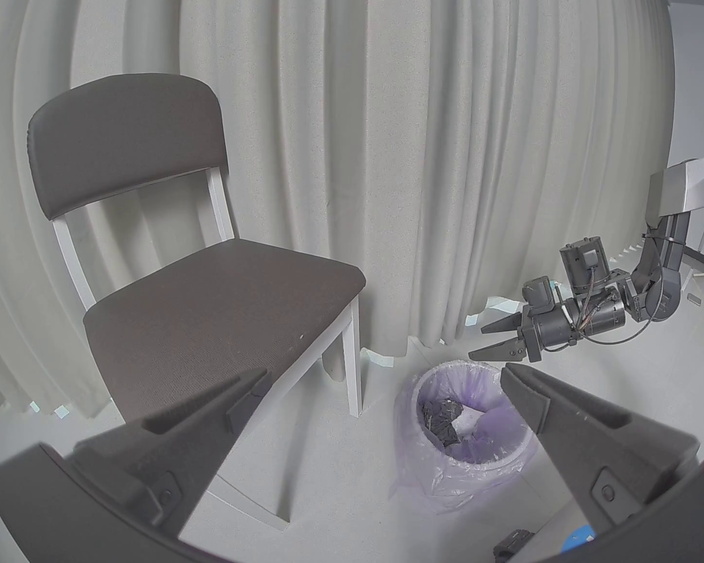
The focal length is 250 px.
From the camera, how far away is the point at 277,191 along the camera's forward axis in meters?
0.514

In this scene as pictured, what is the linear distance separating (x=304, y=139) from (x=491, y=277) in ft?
2.460

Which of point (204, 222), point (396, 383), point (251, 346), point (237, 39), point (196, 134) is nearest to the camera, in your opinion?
point (251, 346)

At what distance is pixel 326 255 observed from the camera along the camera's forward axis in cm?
50.9

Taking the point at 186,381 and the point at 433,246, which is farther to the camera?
the point at 433,246

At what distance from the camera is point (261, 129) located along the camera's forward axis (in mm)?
430

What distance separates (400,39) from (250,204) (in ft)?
1.557

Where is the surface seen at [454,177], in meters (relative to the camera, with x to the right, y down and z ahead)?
(0.234, -0.235, 0.511)

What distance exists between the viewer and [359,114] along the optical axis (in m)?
0.449

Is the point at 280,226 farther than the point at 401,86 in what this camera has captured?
Yes

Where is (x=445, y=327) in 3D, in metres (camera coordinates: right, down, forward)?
(0.300, 0.155, 0.778)

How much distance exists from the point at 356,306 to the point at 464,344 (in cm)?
57.3

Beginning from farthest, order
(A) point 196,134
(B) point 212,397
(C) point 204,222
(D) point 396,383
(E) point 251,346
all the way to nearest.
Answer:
1. (D) point 396,383
2. (C) point 204,222
3. (A) point 196,134
4. (E) point 251,346
5. (B) point 212,397

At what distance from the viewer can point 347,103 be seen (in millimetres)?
407

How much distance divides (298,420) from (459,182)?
2.387 feet

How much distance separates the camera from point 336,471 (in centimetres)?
52.0

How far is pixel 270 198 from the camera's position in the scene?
51.0 centimetres

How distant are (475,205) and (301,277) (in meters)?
0.431

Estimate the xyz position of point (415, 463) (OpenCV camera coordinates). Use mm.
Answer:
(95, 297, 355)

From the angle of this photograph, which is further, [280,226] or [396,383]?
[396,383]

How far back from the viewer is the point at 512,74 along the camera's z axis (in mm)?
461

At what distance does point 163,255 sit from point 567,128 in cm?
122.5

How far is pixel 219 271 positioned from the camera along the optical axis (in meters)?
0.433
